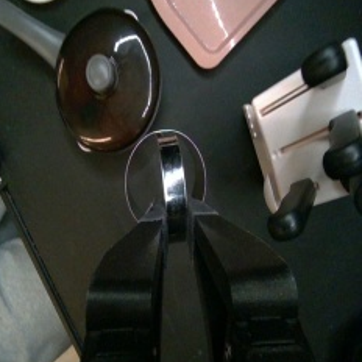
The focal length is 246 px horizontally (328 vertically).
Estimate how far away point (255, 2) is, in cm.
27.2
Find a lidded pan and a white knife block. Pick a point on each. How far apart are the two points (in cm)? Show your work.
Lidded pan: at (106, 75), depth ~ 23.3 cm
White knife block: at (306, 130), depth ~ 16.3 cm
Gap in the image plane ~ 15.8 cm
Depth gap = 23.3 - 16.3 = 7.0 cm
Straight-line distance = sqrt(gap in the image plane**2 + depth gap**2) = sqrt(15.8**2 + 7.0**2) = 17.3 cm
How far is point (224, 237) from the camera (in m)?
0.093
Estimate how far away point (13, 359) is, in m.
0.459
